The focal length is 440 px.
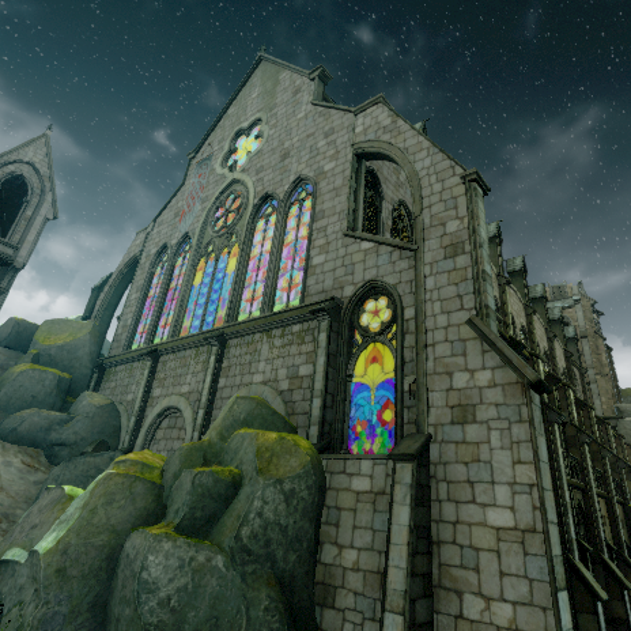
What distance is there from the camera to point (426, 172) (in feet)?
47.0

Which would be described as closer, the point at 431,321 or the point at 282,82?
the point at 431,321

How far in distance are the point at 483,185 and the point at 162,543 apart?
12.6 m

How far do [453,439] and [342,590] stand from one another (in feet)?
13.9

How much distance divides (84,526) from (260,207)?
1449 cm

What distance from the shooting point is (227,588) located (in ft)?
30.5

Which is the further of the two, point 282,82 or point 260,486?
point 282,82

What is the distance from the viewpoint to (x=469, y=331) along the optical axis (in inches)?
447

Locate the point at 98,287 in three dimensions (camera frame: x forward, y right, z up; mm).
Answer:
(29732, -14453, 2039)

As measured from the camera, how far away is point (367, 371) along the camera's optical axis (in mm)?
16188

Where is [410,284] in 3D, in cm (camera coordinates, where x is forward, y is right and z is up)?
(1329, 294, 100)

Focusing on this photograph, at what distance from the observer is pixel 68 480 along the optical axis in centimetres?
1548

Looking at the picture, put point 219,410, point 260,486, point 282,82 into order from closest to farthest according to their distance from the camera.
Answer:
point 260,486
point 219,410
point 282,82

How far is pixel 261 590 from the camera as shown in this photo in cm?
932

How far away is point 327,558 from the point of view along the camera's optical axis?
1122 centimetres

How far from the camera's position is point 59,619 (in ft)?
32.9

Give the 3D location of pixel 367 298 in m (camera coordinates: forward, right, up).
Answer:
(14.46, 1.77, 0.63)

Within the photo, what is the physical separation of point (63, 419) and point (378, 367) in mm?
13633

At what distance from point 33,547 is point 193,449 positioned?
421 cm

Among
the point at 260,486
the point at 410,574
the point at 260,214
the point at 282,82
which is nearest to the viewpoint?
the point at 410,574

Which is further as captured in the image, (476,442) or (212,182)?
(212,182)

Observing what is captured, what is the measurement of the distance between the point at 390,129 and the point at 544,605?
14931mm

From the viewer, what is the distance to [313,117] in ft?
67.8
